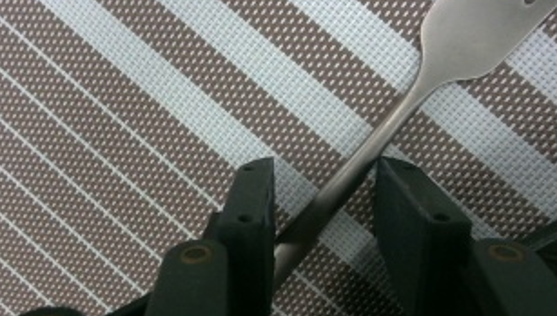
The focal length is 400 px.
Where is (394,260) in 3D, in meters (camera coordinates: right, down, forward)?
(0.024, 0.021, 0.081)

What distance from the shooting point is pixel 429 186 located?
0.259ft

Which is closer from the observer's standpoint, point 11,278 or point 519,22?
point 519,22

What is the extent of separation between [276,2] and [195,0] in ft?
0.079

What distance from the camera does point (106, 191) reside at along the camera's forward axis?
0.413 feet

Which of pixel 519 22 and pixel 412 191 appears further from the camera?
pixel 519 22

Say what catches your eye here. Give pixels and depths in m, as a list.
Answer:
- fork (418, 91): 0.105 m

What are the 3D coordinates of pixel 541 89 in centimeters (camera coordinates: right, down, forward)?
(6.9, -1.8, 10.0)

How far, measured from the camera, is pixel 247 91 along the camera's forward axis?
115 mm

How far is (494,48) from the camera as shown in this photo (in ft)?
0.331

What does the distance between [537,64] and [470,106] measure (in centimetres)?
1.9

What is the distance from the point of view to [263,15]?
0.112 m

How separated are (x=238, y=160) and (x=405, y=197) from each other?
0.182ft

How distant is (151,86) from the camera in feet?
0.394

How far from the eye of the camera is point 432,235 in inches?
2.62

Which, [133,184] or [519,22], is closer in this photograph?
[519,22]

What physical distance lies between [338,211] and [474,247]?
1.78 inches

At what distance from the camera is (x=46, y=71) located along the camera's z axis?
0.126m
